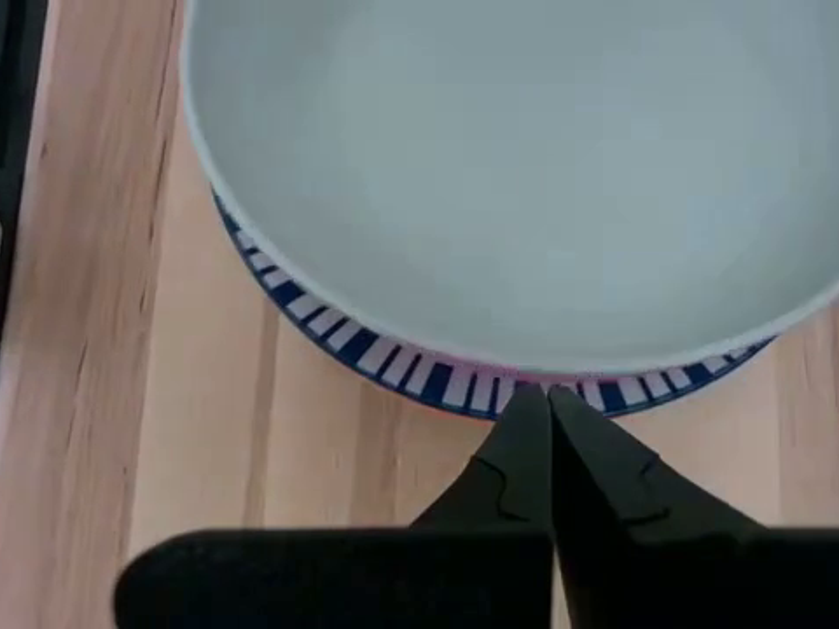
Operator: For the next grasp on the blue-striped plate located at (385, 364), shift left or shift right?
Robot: left
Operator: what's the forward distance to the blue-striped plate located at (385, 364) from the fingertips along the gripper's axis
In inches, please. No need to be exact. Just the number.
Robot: 2
